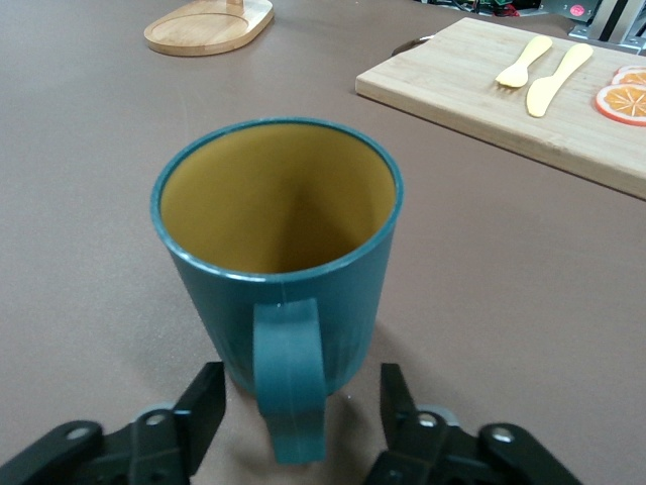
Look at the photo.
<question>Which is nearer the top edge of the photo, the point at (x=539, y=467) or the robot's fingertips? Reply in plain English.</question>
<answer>The robot's fingertips are nearer the top of the photo than the point at (x=539, y=467).</answer>
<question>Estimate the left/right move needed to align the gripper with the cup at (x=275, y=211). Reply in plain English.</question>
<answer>The TCP must translate sideways to align with the cup at (x=275, y=211), by 1.4 cm left.</answer>
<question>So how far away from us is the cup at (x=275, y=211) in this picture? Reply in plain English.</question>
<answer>From the look of it, the cup at (x=275, y=211) is 18.6 cm from the camera.</answer>
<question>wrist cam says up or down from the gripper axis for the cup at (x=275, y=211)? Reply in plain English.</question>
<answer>In my own camera frame, to point at the cup at (x=275, y=211) I have to go up.</answer>
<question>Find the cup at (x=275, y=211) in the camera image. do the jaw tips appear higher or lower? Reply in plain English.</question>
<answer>The jaw tips are lower in the camera image.</answer>
